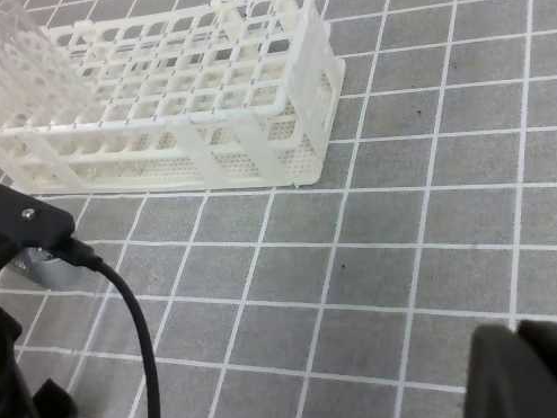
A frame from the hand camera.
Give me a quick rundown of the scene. A white plastic rack with a grid of square openings sits on a grey tiled surface at the upper left, with some clear plastic at its left end. A black device with a cable is at the left edge, and a blurry dark shape pokes in at the lower right.
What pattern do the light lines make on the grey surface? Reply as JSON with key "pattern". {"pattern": "grid"}
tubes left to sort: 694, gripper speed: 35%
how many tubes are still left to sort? There are 694 tubes left to sort.
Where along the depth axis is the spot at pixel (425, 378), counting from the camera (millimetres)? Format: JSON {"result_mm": 317}
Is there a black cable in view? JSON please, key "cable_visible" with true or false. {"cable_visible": true}
